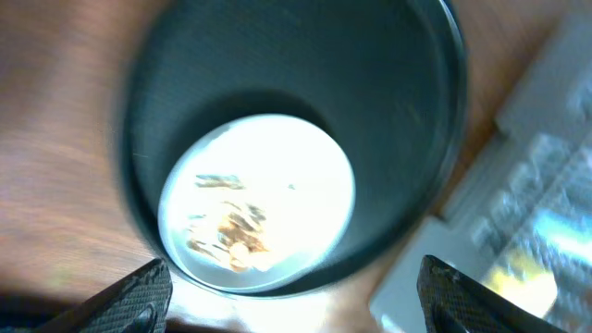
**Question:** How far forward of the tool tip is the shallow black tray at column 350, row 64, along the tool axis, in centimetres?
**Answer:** 22.4

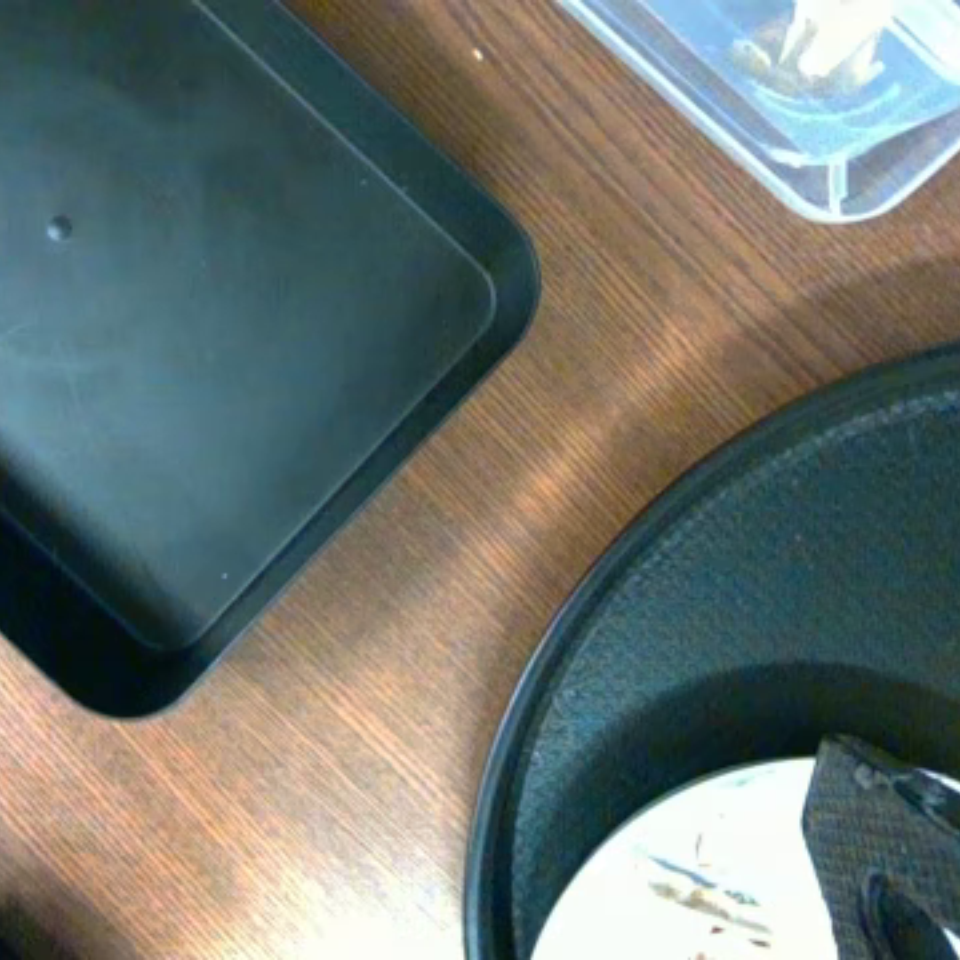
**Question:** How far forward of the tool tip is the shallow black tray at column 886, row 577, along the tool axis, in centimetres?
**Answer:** 16.1

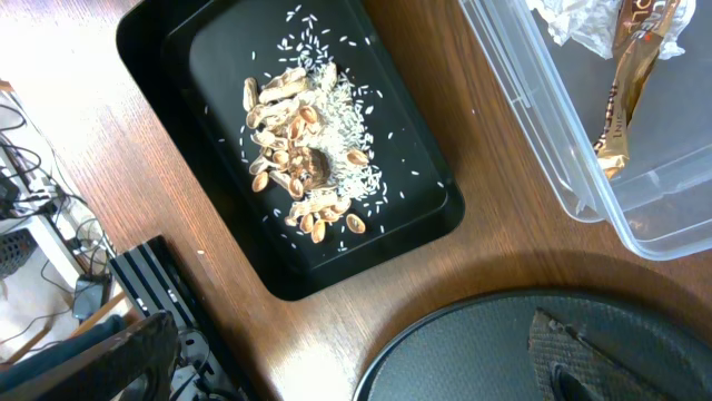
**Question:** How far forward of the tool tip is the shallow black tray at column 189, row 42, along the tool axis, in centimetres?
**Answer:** 27.1

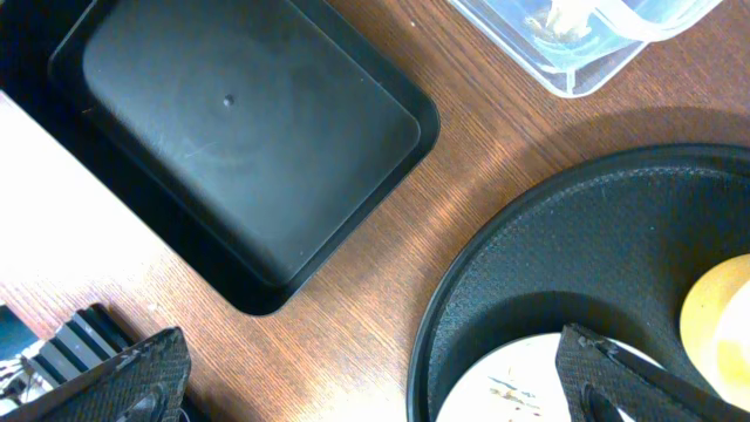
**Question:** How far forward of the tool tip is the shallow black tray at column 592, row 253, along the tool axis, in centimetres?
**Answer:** 16.1

